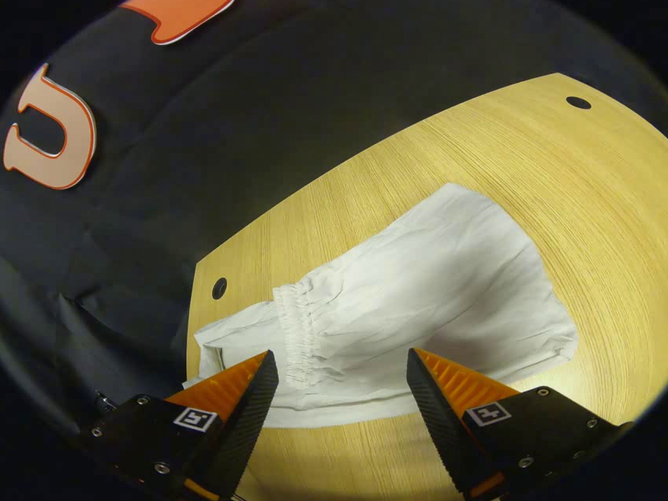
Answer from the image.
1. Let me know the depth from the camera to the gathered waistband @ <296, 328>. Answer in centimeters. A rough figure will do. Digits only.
29
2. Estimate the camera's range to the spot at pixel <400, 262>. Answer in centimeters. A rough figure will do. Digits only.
27
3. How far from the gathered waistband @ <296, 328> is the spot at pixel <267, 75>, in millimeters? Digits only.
391
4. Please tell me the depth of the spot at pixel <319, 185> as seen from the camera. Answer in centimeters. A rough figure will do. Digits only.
50
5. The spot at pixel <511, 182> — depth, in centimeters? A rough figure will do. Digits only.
26
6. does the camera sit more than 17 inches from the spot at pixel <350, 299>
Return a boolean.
False
